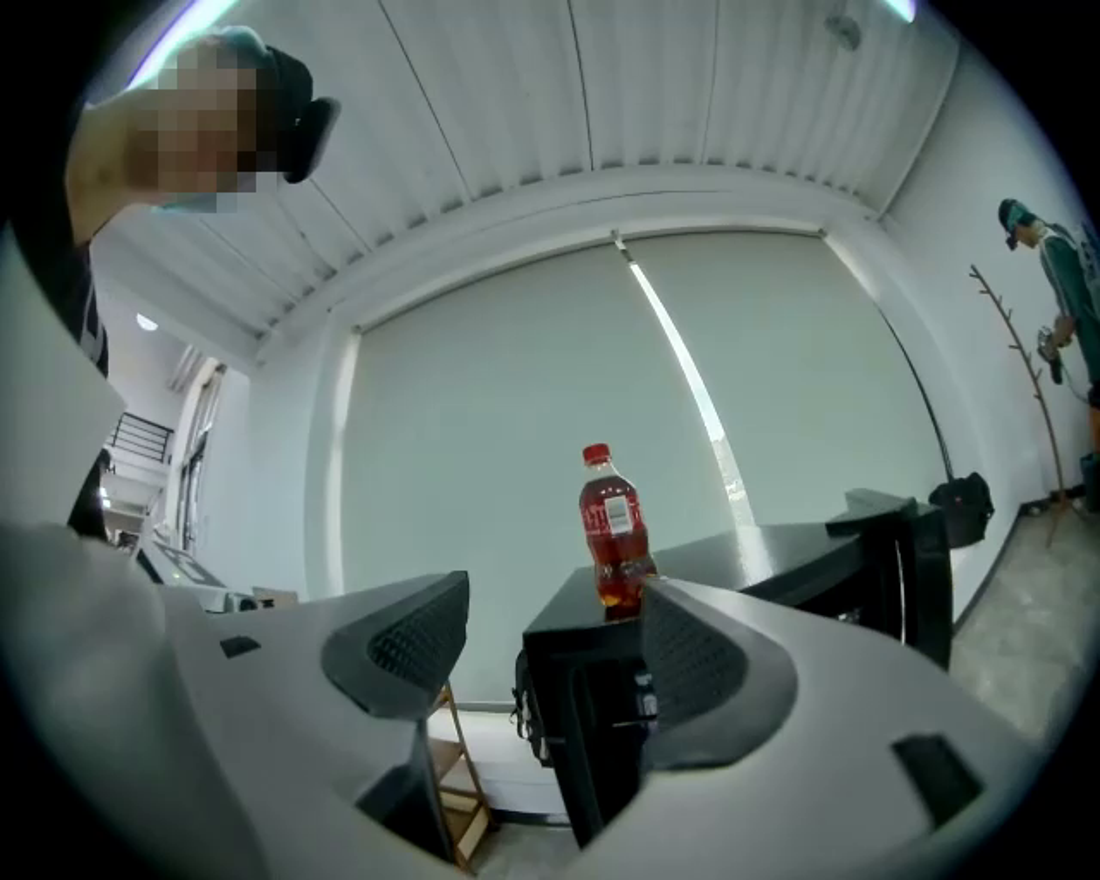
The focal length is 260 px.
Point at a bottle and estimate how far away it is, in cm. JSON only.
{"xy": [616, 552], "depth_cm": 22.4}
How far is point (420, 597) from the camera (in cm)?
6.7
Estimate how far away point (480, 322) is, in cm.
127.6
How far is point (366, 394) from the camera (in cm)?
129.7
